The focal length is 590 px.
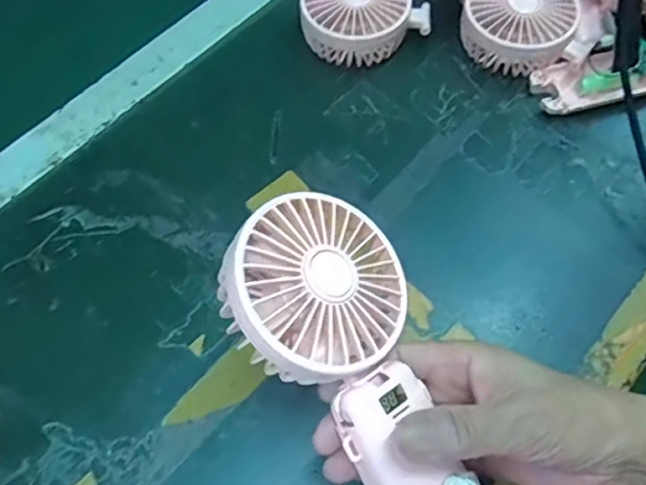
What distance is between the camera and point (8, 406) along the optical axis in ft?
1.221

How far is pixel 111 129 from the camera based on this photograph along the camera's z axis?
465 millimetres

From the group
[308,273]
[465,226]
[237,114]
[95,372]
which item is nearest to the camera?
[308,273]

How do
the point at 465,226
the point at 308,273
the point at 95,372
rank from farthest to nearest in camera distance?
the point at 465,226, the point at 95,372, the point at 308,273

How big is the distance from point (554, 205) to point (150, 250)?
0.956 ft

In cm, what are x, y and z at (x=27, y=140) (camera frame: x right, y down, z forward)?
(-22.8, -7.9, 45.4)

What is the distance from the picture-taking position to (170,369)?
38.0 cm

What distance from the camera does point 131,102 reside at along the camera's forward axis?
1.541ft

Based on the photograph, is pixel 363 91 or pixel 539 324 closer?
pixel 539 324

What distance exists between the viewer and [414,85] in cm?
48.4

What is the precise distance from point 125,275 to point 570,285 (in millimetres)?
304

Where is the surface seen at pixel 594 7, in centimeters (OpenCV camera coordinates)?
(21.6, -18.7, 46.9)

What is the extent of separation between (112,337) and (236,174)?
14.7cm

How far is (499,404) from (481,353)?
0.101 ft

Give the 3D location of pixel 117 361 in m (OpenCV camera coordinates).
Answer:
(-0.132, 0.076, 0.382)

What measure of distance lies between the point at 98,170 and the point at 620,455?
38.4cm

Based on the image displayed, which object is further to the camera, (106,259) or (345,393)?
(106,259)

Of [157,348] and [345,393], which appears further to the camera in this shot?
[157,348]

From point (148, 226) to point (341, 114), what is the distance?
172mm

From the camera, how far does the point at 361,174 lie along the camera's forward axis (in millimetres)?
442

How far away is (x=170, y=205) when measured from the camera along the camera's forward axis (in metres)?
0.433

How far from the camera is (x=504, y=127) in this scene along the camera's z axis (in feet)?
1.523

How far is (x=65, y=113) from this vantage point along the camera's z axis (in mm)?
464
